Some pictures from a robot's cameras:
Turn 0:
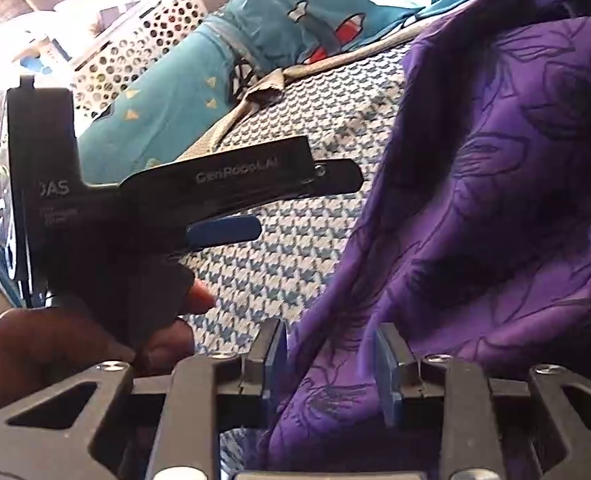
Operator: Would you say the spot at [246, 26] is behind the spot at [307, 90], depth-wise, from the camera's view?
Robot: Yes
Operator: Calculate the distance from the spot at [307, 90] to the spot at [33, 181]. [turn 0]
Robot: 57.1 centimetres
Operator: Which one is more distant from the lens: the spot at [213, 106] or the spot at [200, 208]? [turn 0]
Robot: The spot at [213, 106]
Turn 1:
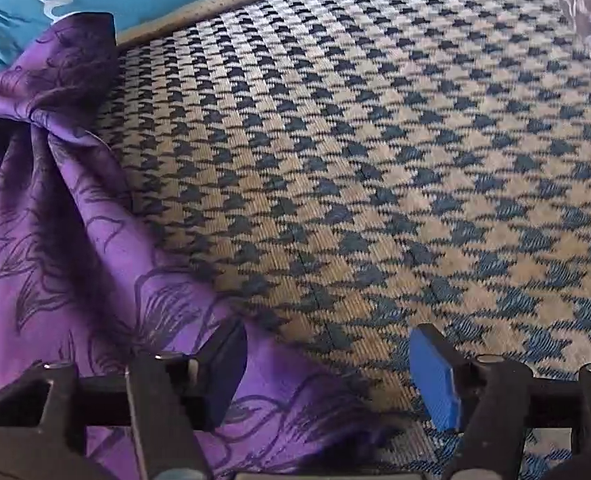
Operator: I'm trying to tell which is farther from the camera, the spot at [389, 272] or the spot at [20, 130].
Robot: The spot at [20, 130]
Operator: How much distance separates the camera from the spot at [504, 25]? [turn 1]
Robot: 33.7 centimetres
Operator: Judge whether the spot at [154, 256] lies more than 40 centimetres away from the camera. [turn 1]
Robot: No
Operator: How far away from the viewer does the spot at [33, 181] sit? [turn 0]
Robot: 18.8 centimetres
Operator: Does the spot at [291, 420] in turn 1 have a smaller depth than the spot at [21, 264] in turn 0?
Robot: Yes
